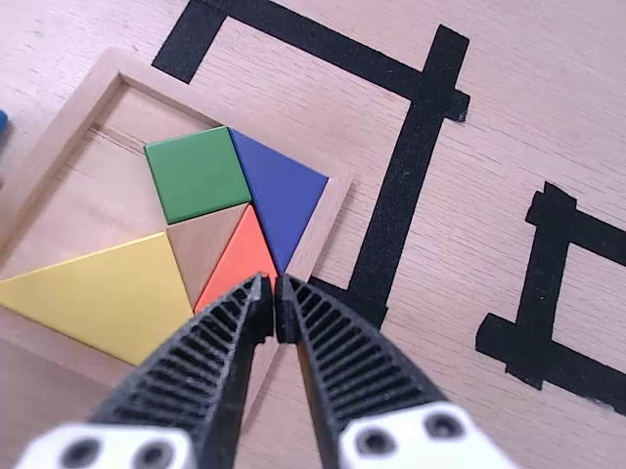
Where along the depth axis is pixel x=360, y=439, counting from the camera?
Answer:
2.9 inches
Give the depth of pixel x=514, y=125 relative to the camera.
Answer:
9.1 inches
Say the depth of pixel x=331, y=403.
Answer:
3.3 inches
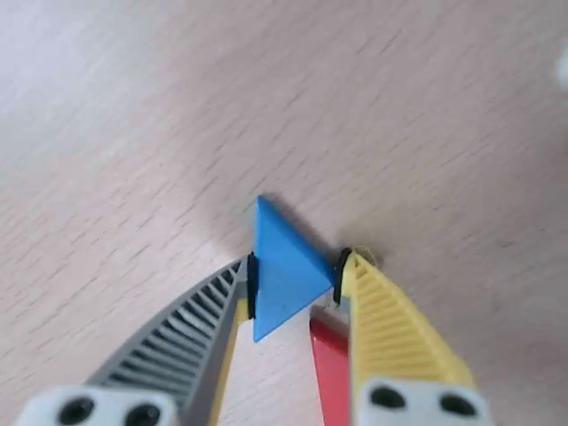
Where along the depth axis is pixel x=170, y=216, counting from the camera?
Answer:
4.1 inches
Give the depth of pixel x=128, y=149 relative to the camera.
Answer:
3.8 inches
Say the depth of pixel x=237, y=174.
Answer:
3.9 inches
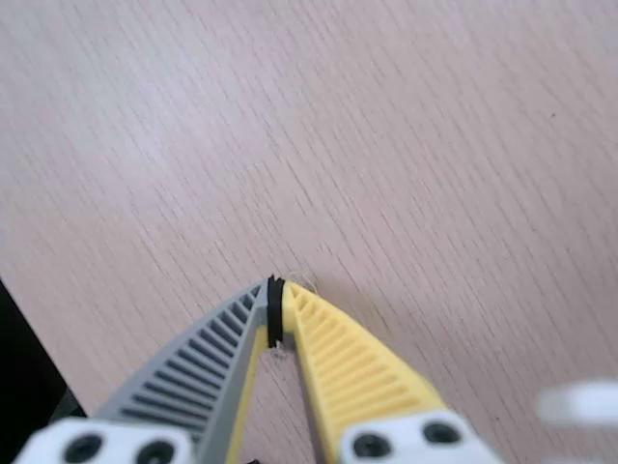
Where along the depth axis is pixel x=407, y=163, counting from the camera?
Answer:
5.1 inches
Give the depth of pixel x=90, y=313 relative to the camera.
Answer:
5.8 inches
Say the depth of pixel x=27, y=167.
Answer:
5.6 inches
